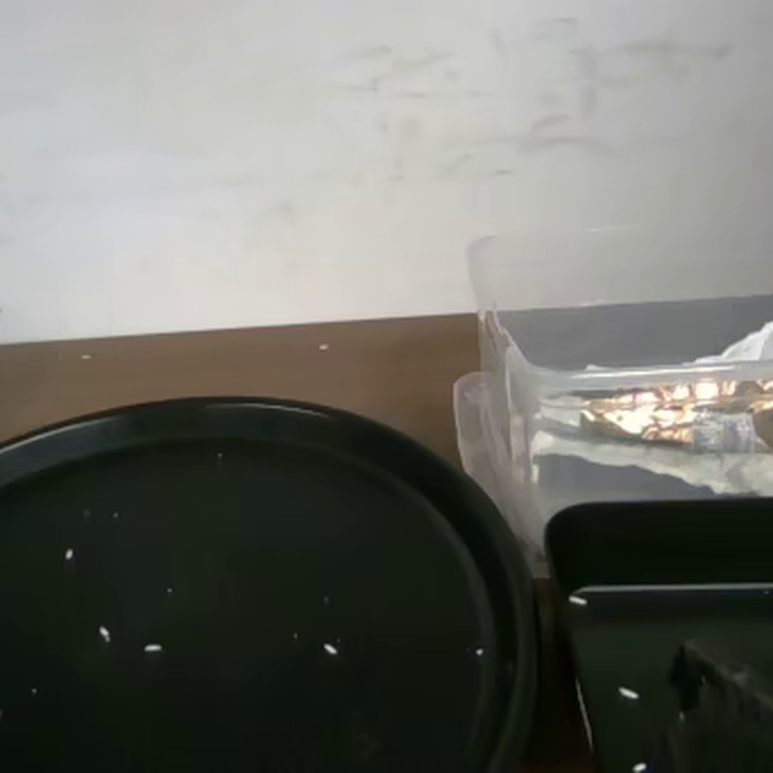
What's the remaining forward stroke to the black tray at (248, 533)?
~24.8 cm
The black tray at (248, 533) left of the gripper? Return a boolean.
true
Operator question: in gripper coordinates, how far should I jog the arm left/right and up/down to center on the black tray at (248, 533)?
3.3 cm to the left, 14.8 cm down
